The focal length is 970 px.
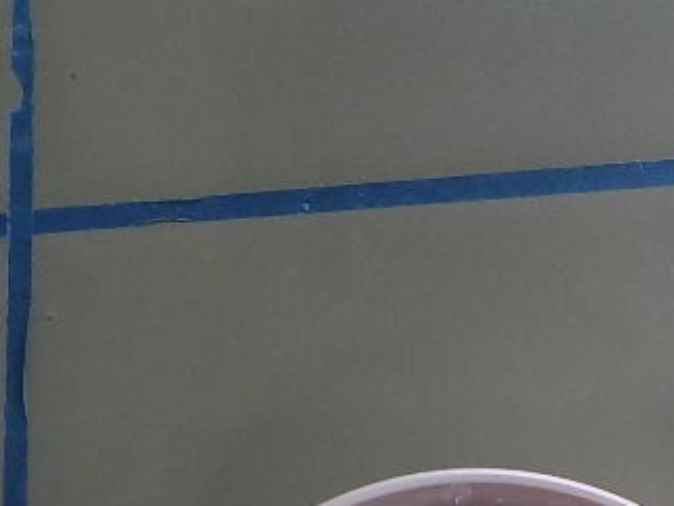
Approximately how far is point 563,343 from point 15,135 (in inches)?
9.13

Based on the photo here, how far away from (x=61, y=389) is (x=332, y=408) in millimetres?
105

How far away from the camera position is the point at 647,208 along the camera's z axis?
351 mm

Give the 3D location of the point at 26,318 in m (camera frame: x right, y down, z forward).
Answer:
(-0.119, 0.025, 0.398)

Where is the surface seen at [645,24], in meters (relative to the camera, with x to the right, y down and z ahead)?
(0.118, -0.088, 0.358)

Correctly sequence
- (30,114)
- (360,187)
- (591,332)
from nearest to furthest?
(591,332), (360,187), (30,114)

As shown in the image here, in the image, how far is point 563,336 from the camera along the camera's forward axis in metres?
0.353

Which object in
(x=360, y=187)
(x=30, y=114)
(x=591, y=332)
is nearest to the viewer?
(x=591, y=332)

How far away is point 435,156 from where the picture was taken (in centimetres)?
37.0

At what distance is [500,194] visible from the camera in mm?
363

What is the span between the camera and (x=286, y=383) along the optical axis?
1.224 ft

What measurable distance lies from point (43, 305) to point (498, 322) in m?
0.177

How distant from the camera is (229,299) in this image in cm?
38.1

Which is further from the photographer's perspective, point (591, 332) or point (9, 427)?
point (9, 427)

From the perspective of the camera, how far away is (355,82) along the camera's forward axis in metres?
0.380

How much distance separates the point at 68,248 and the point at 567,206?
19.5 centimetres

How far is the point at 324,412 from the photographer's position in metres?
0.369

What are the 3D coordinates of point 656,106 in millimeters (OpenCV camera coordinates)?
(120, -56, 354)

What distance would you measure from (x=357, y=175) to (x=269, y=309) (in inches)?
2.41

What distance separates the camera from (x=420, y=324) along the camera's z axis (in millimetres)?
365

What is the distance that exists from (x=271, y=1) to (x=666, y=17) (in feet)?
0.511

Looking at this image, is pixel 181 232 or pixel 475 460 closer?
pixel 475 460
